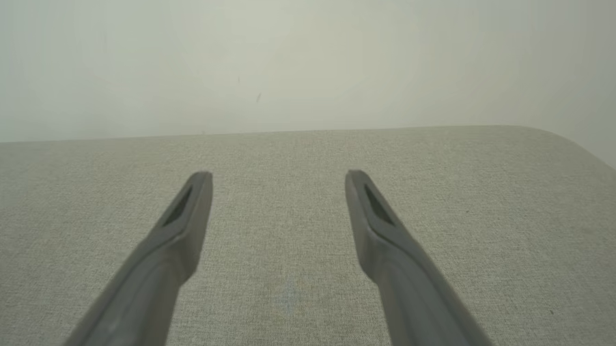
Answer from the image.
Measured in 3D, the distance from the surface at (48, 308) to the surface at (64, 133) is 22 inches.
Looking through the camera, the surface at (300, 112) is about 24 inches away.
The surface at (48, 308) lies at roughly 9 inches from the camera.
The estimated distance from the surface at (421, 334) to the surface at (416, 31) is 22 inches.
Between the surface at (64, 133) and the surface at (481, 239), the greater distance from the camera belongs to the surface at (64, 133).
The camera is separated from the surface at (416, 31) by 21 inches.
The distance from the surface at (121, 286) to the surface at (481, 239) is 11 inches.
